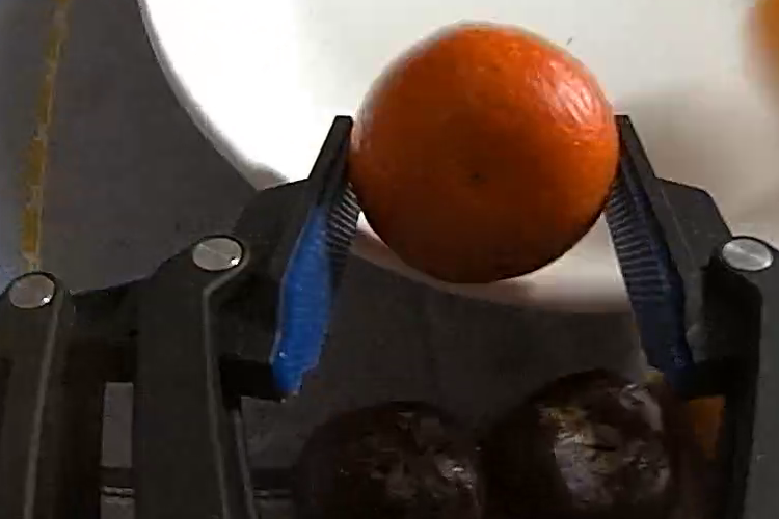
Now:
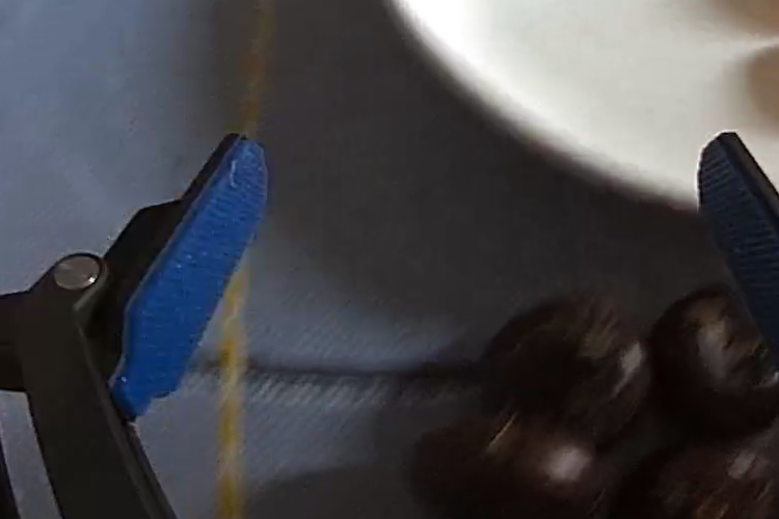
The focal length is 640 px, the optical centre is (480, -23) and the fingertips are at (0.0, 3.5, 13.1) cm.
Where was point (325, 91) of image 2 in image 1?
[115, 134]
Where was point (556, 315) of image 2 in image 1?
[366, 432]
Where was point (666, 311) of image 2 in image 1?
[514, 409]
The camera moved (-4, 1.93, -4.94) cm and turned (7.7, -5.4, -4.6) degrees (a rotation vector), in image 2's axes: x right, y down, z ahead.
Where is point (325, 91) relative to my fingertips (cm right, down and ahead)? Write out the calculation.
In image 1: (115, 134)
Lens distortion: too large to triangulate
Depth ≈ 20.9 cm
Right of the camera ≈ -5.2 cm
Down from the camera ≈ 3.9 cm
From the fingertips = (right, down, depth) − fingertips = (-5.2, 3.9, 20.9) − (0.0, 3.5, 13.1) = (-5.2, 0.4, 7.8) cm
Would closing now pinch that exact spot? no
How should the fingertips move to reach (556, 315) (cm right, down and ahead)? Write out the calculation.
In image 1: (366, 432)
Lens distortion: too large to triangulate
Depth ≈ 14.2 cm
Right of the camera ≈ 1.9 cm
Down from the camera ≈ 8.4 cm
From the fingertips = (right, down, depth) − fingertips = (1.9, 8.4, 14.2) − (0.0, 3.5, 13.1) = (1.9, 4.9, 1.1) cm
Would closing now pinch that exact spot? no
